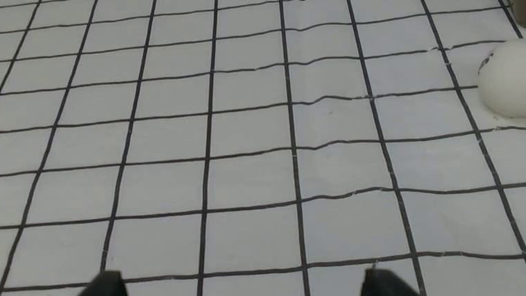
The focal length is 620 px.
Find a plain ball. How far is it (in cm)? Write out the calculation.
Location: (521, 72)
Opposite edges: (520, 39), (520, 117)
Apparent size = 117 - 39 = 78 px
Actual size: about 3.9 cm
Distance from the camera = focal length * actual size / apparent size = 620 * 3.9 / 78 = 31.0 cm
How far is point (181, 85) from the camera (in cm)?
39.1
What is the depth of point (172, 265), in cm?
29.2
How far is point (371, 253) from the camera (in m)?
0.282
